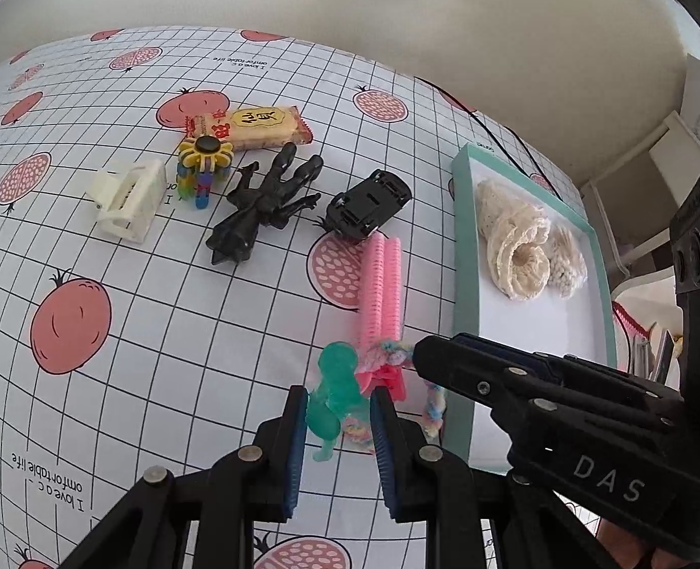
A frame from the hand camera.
Along the camera's viewing axis, the roller at (380, 282) is 0.191 m out.
In the real scene, the roller at (380, 282) and the black toy car at (370, 206) are separated by 0.055 m, point to point.
The straight-line distance between the spot at pixel (175, 497) and the spot at pixel (316, 127) is 0.290 m.
